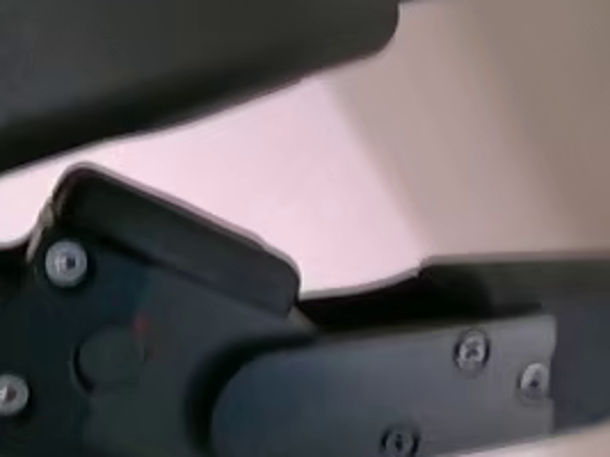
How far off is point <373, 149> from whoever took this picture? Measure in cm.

I'd estimate 63.1 cm.

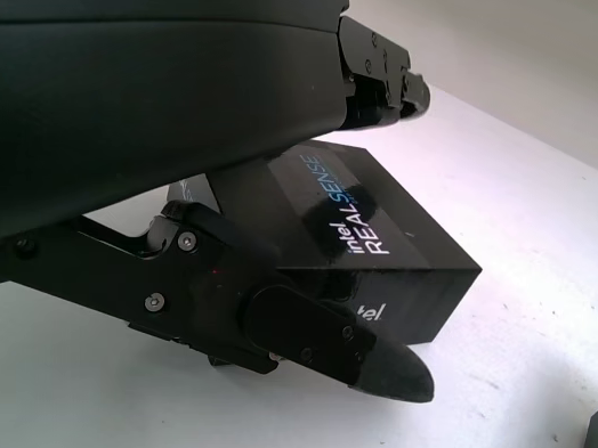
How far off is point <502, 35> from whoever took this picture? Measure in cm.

I'd estimate 47.3 cm.

